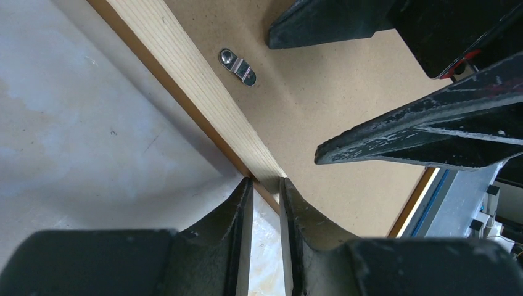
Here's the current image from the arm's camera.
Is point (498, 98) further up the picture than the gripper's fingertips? yes
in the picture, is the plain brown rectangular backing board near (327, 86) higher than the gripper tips yes
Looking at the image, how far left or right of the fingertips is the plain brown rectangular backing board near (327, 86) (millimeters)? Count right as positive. 39
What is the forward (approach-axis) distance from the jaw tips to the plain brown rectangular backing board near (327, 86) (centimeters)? 5.9
